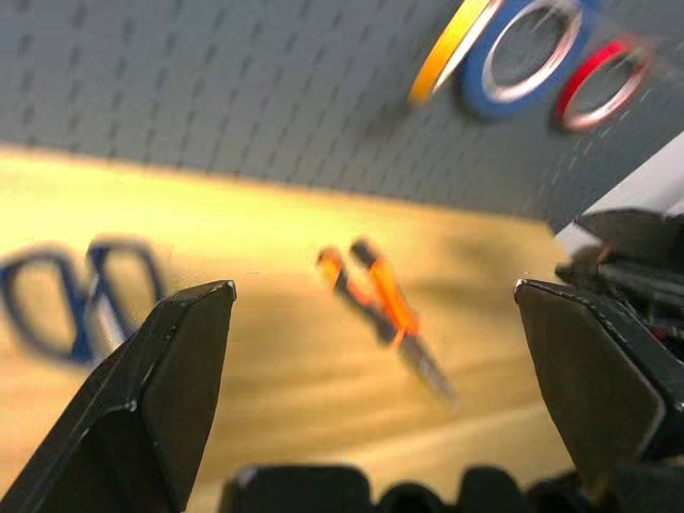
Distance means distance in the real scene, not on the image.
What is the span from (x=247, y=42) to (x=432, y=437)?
0.30 meters

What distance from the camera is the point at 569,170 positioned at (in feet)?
1.68

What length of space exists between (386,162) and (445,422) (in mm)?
237

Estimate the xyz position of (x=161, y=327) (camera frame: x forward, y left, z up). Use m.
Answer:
(0.075, 0.032, -0.012)

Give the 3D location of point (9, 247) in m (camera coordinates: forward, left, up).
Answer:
(0.239, 0.191, 0.007)

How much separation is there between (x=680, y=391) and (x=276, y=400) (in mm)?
228

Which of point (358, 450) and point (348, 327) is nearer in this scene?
point (358, 450)

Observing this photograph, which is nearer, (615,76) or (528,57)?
(528,57)

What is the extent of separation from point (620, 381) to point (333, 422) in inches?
8.70

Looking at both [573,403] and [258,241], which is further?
[258,241]

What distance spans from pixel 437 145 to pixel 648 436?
1.219 feet

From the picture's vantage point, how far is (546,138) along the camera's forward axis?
444 mm

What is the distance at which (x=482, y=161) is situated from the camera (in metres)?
0.45

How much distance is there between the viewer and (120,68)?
0.876 feet

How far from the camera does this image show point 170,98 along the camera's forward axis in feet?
0.96

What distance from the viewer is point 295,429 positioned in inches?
10.03

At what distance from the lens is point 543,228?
1.881ft

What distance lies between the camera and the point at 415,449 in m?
0.28

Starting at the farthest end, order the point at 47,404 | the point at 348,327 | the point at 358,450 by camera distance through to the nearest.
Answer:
the point at 348,327 > the point at 358,450 > the point at 47,404

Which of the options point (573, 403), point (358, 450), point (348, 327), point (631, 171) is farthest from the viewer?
point (631, 171)

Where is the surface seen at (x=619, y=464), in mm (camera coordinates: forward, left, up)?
(70, -47, -34)

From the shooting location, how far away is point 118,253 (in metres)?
0.27

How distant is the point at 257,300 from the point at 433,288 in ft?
0.56
